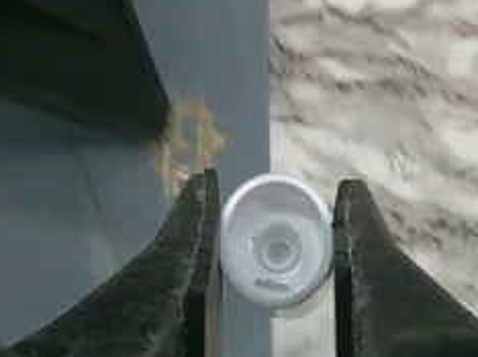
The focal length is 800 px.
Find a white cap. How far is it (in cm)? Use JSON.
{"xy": [274, 227], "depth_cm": 12.6}
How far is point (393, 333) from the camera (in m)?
0.080
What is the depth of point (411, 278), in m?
0.097
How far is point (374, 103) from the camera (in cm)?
26.8
